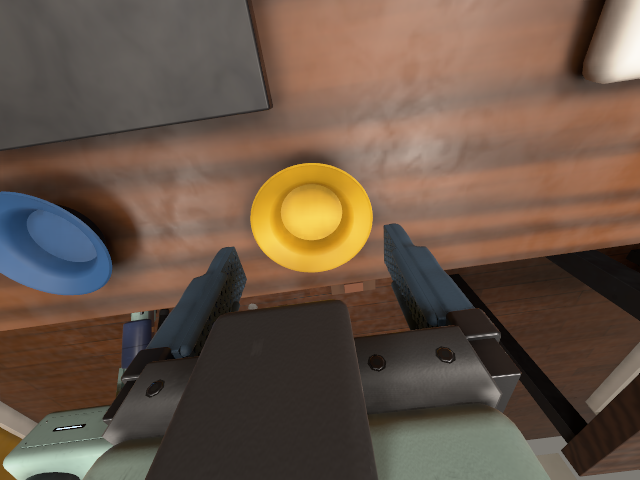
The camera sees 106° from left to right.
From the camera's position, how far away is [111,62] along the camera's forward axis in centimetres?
13.9

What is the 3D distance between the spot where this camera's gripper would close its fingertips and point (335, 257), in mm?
65

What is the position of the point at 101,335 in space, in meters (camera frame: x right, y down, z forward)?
(-1.297, 0.567, 1.420)

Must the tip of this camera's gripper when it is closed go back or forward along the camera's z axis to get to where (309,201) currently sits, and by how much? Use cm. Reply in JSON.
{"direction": "forward", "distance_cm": 5.1}

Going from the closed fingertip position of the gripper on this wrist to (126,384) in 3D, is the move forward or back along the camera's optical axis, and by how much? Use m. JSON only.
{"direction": "back", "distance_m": 0.078}

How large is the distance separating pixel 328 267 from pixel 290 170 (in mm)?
95

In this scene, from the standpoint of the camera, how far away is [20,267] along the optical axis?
208 mm

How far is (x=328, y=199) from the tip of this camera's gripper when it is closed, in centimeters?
6.9

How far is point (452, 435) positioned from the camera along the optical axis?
47 mm

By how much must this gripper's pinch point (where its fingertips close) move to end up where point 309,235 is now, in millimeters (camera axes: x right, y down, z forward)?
(-4, -13, 69)

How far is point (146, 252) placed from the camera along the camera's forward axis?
0.232 meters

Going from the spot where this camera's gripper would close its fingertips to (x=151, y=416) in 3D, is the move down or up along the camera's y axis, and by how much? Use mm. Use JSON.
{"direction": "down", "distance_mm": 35}

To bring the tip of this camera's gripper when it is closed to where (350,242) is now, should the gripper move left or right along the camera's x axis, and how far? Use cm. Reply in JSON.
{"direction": "right", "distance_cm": 3.3}

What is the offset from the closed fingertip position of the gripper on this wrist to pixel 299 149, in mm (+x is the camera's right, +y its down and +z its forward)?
(-11, -81, 33)

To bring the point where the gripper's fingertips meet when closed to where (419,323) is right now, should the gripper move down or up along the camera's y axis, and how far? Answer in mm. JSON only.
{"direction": "down", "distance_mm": 28}

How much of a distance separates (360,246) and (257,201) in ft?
0.311

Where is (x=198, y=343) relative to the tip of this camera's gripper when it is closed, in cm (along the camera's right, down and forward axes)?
(-4.6, 3.5, -5.7)

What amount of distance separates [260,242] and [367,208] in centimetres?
9.4

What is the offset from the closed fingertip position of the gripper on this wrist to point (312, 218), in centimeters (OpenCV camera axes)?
(-0.1, -2.8, 6.0)

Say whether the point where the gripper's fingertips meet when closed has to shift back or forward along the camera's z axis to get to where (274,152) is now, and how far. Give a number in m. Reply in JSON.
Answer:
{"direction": "forward", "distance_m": 0.033}
